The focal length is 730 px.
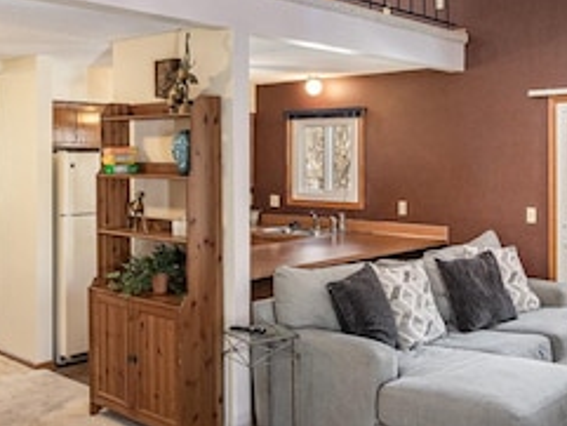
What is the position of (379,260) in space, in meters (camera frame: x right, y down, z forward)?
(0.71, 0.33, 5.35)

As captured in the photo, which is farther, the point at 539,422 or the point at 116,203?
the point at 116,203

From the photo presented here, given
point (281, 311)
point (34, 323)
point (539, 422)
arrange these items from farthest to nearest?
point (34, 323) > point (281, 311) > point (539, 422)

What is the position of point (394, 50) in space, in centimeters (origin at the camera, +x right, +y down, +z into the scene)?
(80, -117, 514)

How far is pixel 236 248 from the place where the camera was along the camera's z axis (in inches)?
161

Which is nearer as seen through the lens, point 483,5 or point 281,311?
point 281,311

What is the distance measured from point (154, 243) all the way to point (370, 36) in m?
1.98

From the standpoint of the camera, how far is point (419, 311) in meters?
4.45

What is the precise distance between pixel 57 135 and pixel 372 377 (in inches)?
127

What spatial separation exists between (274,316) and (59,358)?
223 cm

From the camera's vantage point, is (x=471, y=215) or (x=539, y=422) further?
(x=471, y=215)

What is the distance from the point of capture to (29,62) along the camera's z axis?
541cm

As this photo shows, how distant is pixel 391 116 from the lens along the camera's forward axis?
6445 mm

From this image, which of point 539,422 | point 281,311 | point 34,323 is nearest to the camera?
point 539,422

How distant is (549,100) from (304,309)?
2694mm

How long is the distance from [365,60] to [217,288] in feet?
7.45

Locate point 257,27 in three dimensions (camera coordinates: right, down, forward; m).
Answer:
(-0.14, -1.06, 4.07)

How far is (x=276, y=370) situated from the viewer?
4.10 m

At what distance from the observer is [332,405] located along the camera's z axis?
384 centimetres

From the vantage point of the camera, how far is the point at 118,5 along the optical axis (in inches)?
133

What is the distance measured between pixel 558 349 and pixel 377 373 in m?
1.70

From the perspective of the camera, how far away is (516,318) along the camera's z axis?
497 centimetres

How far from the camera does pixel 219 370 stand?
412 cm
